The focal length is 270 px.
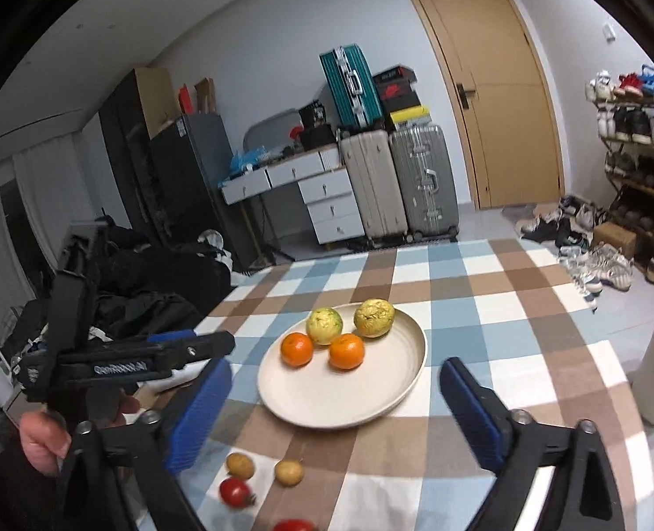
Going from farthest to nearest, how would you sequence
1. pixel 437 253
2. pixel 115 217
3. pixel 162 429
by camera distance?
pixel 115 217 > pixel 437 253 > pixel 162 429

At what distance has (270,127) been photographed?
83.07 inches

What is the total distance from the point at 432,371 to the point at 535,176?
99.82 inches

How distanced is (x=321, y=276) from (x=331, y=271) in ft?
0.080

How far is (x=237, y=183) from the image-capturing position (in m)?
1.895

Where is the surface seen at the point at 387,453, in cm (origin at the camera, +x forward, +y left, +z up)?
(19.3, -5.3, -16.6)

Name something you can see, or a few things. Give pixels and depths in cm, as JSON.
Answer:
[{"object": "cream plate", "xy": [367, 402], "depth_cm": 25.0}]

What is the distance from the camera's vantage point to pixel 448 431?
192mm

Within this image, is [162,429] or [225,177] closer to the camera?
[162,429]

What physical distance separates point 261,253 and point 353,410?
2.270 meters

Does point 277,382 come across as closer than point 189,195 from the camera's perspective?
Yes

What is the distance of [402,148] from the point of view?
1563mm

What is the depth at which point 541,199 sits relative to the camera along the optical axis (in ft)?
6.197

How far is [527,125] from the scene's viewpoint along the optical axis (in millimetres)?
1639

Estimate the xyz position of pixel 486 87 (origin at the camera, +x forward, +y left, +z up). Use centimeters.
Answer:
(160.6, -130.2, 153.4)

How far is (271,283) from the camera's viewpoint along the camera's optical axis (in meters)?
0.615

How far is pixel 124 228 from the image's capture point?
729 mm

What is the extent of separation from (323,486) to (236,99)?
2752 millimetres
